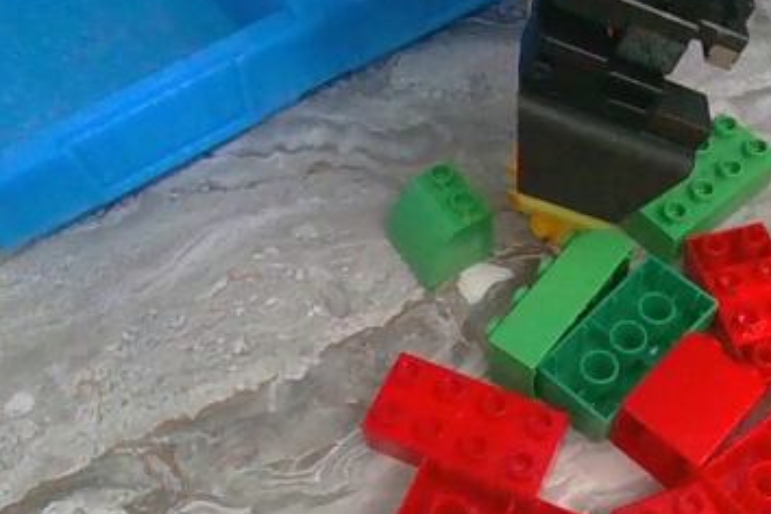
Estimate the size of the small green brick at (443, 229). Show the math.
Real span ≈ 3.8 cm
Edge pixels: (411, 184), (468, 264)
Span in pixels = √((468 − 411)² + (264 − 184)²) = 98 px
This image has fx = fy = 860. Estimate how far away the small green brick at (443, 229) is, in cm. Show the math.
Distance = focal length × real span ÷ span in pixels = 860 × 3.8 ÷ 98 = 33.3 cm
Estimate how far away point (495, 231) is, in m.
0.352
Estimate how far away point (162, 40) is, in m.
0.409
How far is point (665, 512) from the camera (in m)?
0.272
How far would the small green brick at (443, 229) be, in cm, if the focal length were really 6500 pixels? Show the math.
Distance = focal length × real span ÷ span in pixels = 6500 × 3.8 ÷ 98 = 252.0 cm
